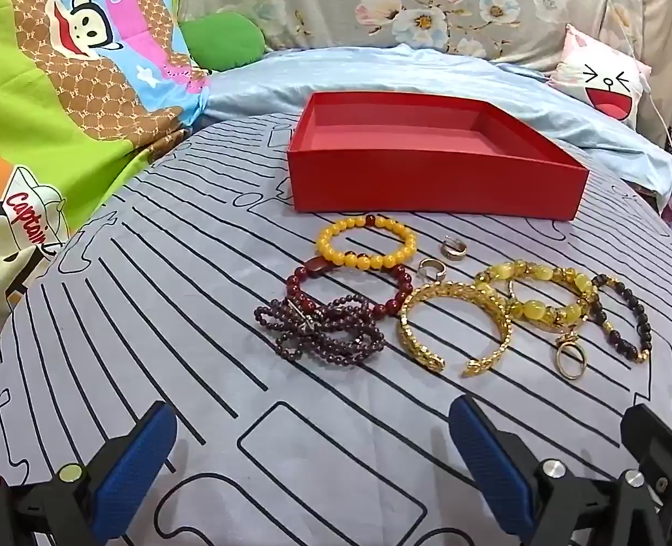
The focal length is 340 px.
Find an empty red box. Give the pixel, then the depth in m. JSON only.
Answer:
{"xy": [435, 190], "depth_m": 0.231}

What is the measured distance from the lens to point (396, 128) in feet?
1.357

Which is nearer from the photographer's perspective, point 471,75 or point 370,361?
point 370,361

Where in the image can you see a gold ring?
[569, 359]

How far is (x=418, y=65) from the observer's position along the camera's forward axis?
866 mm

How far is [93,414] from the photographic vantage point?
0.123 m

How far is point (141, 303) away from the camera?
182 millimetres

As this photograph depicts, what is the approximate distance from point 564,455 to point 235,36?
1329 millimetres

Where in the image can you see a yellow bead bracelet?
[367,245]

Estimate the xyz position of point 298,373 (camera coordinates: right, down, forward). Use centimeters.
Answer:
(-1.7, 4.5, 14.6)

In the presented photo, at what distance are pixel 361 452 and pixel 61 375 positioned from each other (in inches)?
6.65

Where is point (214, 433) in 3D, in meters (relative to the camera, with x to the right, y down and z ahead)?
(-0.050, 0.067, 0.122)

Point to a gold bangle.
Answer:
(454, 323)

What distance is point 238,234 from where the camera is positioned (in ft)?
0.756

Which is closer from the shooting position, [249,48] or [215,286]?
[215,286]

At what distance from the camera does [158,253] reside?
0.221 metres

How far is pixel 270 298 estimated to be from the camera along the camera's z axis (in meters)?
0.184

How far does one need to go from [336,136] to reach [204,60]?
34.21 inches

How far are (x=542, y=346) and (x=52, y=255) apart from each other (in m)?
0.456

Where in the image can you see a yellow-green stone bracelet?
[535,291]

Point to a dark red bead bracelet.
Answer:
(348,288)

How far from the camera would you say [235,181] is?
0.303 m

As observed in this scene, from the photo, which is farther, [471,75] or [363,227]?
[471,75]
